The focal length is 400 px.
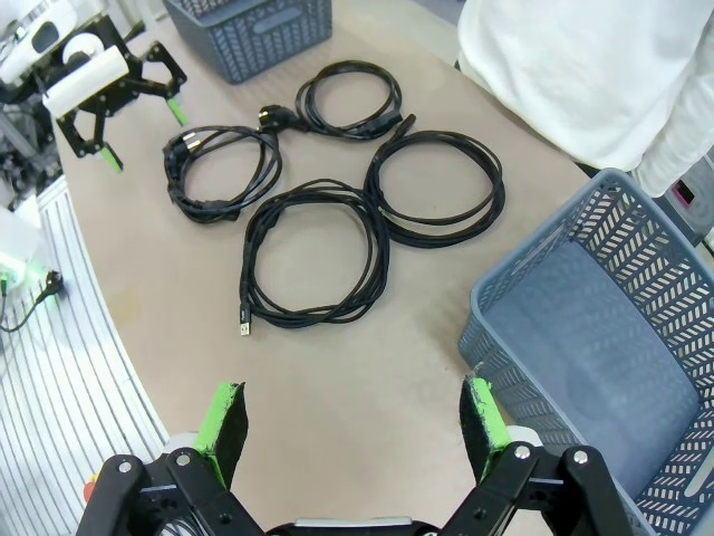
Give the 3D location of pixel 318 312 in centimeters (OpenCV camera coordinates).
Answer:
(-4.0, 3.7, 41.5)

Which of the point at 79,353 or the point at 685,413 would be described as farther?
the point at 79,353

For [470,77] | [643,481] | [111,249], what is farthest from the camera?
[470,77]

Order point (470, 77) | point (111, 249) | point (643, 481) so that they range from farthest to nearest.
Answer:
point (470, 77) → point (111, 249) → point (643, 481)

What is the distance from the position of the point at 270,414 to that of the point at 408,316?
174 mm

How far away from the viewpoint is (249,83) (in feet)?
1.87

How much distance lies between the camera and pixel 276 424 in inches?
14.84

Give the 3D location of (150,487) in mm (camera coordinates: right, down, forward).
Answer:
(-52, 53, 81)

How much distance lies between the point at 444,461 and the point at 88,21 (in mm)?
536

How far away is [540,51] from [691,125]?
0.22 m

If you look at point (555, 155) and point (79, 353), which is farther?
point (79, 353)

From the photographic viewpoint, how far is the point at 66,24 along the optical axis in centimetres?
23.3

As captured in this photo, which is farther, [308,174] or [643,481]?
[308,174]

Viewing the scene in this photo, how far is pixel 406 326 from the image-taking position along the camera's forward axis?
16.12 inches

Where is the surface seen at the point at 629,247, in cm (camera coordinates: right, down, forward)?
(29.1, -3.1, 36.1)

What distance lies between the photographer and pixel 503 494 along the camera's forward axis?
0.250ft

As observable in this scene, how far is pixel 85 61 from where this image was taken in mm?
239

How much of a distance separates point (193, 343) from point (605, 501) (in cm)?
41.9

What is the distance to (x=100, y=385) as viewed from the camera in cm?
54.0

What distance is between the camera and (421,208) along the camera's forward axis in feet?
1.52

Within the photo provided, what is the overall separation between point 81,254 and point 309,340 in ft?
1.75

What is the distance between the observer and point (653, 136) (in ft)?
1.36

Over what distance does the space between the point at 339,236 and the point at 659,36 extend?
0.45 meters
